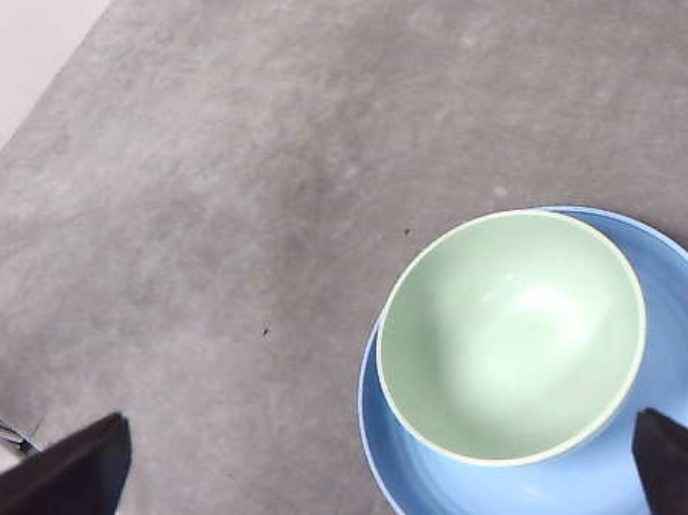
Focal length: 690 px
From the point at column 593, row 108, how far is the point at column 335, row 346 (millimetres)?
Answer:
227 millimetres
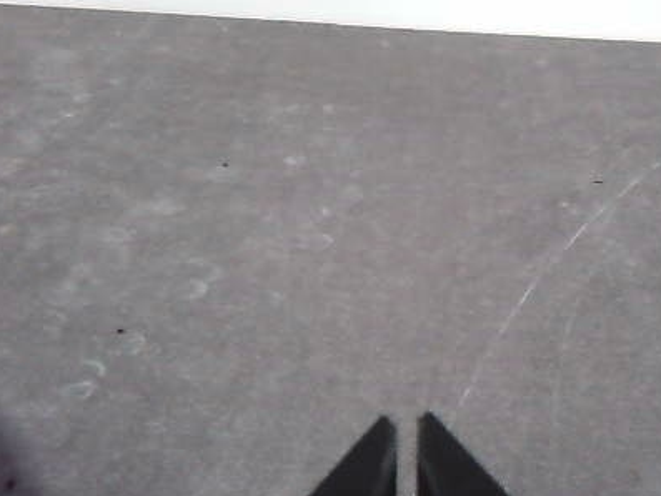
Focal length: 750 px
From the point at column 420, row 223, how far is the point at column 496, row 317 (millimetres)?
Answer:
86 millimetres
